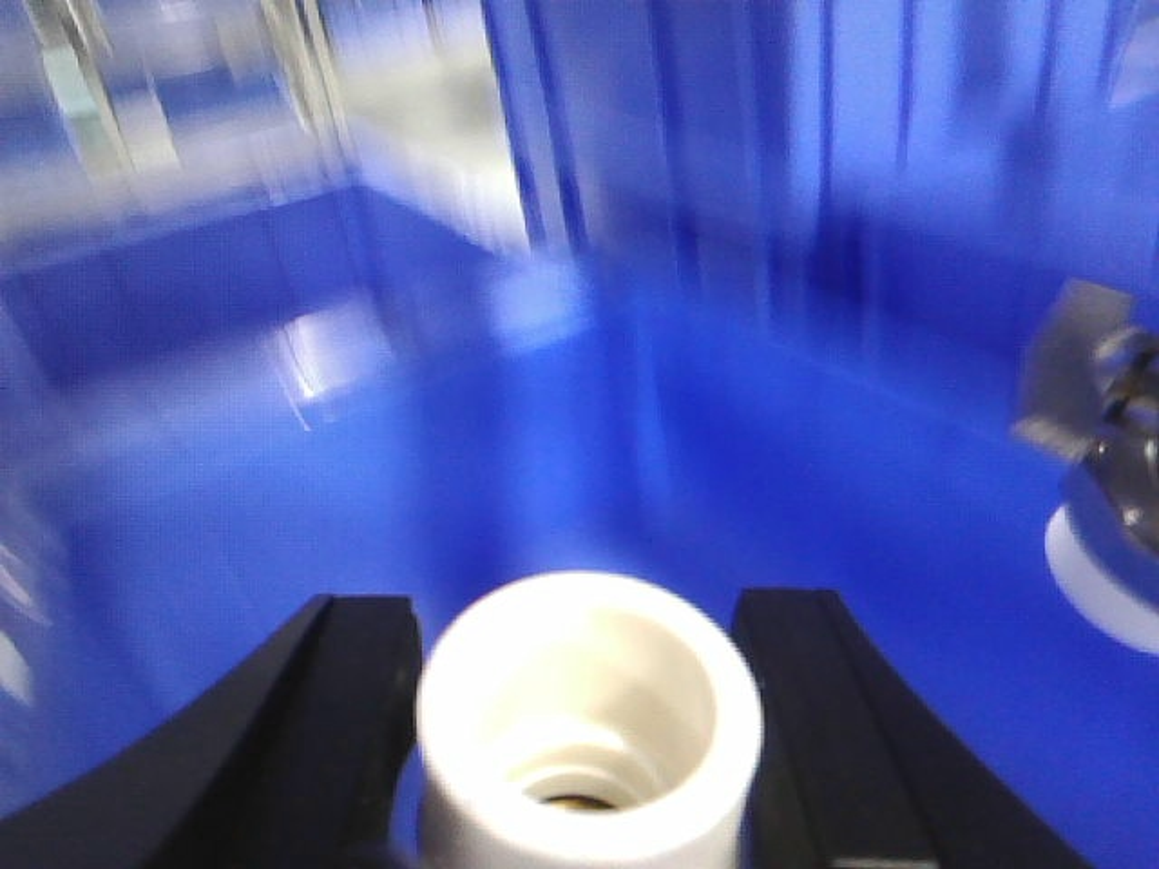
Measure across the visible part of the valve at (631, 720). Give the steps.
Real size ≈ 3.4 cm
Opposite edges: (419, 720), (761, 720)
Size in the image = 761 - 419 = 342 px
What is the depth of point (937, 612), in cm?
36.6
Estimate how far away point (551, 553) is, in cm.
51.1
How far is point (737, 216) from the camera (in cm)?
55.2
